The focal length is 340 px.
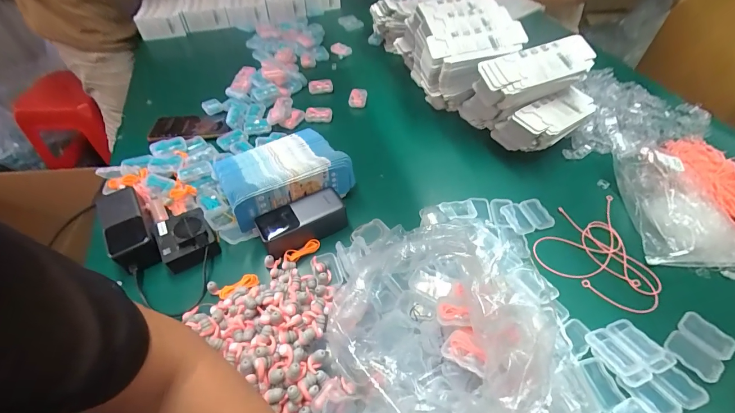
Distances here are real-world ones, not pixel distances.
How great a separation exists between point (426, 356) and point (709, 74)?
1.46m

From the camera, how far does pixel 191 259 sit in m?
0.51

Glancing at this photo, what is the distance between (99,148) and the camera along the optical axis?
1364 mm

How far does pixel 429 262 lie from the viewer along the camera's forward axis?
1.475 ft

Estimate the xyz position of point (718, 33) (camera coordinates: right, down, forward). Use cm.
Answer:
(116.0, -57.2, 112.4)

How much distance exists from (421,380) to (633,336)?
286 mm

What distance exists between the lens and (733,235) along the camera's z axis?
0.50 metres

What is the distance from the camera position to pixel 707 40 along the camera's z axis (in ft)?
3.80

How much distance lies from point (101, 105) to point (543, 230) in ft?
5.06

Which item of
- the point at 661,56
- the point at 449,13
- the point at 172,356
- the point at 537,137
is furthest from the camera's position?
the point at 661,56

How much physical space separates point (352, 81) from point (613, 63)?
0.64 metres

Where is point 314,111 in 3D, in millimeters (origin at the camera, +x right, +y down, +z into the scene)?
(-112, -201, 721)

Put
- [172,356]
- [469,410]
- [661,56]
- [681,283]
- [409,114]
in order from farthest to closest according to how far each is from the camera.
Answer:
[661,56] → [409,114] → [681,283] → [469,410] → [172,356]

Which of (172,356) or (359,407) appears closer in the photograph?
(172,356)

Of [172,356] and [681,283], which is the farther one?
[681,283]

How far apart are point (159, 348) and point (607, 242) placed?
58.8cm

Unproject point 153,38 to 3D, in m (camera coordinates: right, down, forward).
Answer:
(-0.692, -0.543, 1.099)

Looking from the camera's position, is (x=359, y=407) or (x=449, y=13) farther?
(x=449, y=13)

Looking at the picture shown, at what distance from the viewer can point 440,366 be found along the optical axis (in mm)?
361

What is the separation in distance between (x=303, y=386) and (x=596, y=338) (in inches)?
13.62

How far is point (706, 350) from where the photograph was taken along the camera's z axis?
41.4 cm

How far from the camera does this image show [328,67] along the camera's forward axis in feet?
2.85

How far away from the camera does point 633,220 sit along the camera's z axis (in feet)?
1.75
